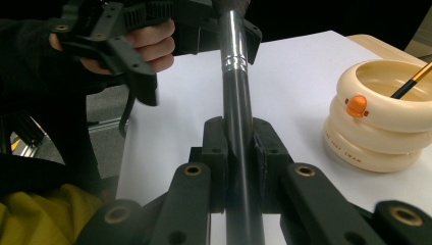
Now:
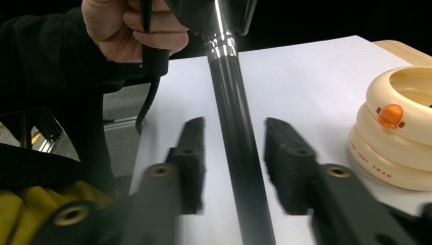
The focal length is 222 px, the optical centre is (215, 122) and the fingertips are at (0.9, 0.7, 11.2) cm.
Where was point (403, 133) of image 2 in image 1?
[368, 121]
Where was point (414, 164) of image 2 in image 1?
[379, 149]
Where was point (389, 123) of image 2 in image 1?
[356, 112]
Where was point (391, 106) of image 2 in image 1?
[357, 97]
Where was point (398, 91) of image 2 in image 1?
[363, 83]
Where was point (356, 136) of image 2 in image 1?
[329, 126]
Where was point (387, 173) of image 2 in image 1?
[357, 158]
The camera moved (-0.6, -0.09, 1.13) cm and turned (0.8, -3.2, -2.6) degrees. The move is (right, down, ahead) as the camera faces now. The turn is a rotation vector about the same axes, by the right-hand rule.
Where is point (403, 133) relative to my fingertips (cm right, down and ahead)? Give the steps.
Same point in image 1: (368, 121)
Lens distortion: small
With the camera's turn undone = (368, 121) rotated by (-0.8, 3.2, 2.6) degrees = (387, 132)
Shift in x = 387 - 403 = -16 px
Pixels from centre = 387 - 215 = 172 px
Depth = (focal length · move right - pixels from centre · move ahead) / shift = (222 · (-0.6) - 172 · 1.13) / (-16) = (-133.2 - 194.36) / (-16) = -327.56 / (-16) = 20.5 cm
Right of the camera ≈ 17.6 cm
Down from the camera ≈ 1.0 cm
Offset = (right, down, depth) - fingertips = (17.6, 1.0, 20.5) - (0.9, 0.7, 11.2) = (16.7, 0.3, 9.3) cm
Between the fingers? no
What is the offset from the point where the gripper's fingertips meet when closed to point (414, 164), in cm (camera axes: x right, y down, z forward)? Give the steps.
Same point in image 1: (379, 149)
Lens distortion: small
With the camera's turn undone = (379, 149) rotated by (-0.8, 3.2, 2.6) degrees = (398, 161)
Shift in x = 398 - 414 = -16 px
Pixels from centre = 398 - 215 = 183 px
Depth = (focal length · move right - pixels from centre · move ahead) / shift = (222 · (-0.6) - 183 · 1.13) / (-16) = (-133.2 - 206.79) / (-16) = -339.99 / (-16) = 21.2 cm
Right of the camera = (x - centre x) · depth / focal length = (414 - 215) · 21.2 / 222 = 19.0 cm
Down from the camera = (y - centre y) · depth / focal length = (164 - 122) · 21.2 / 222 = 4.0 cm
Offset = (right, down, depth) - fingertips = (19.0, 4.0, 21.2) - (0.9, 0.7, 11.2) = (18.1, 3.3, 10.0) cm
Between the fingers? no
